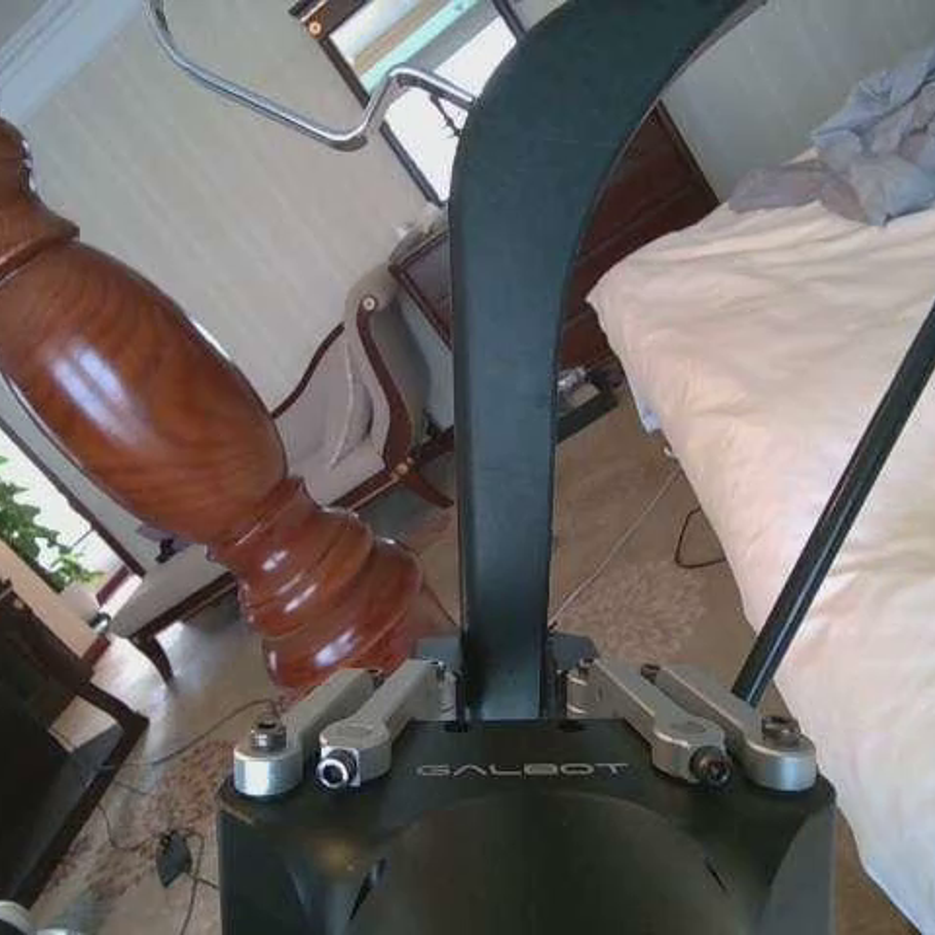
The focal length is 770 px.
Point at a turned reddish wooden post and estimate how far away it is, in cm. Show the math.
Position in the image: (152, 413)
Opposite edges: (33, 413), (162, 294)
Span in the image = √((162 − 33)² + (413 − 294)²) = 176 px
Real span ≈ 6.8 cm
Distance from the camera = focal length × real span / span in the image = 770 × 6.8 / 176 = 29.8 cm
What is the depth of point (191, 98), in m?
3.205
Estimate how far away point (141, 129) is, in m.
3.286
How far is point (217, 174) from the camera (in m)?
3.339
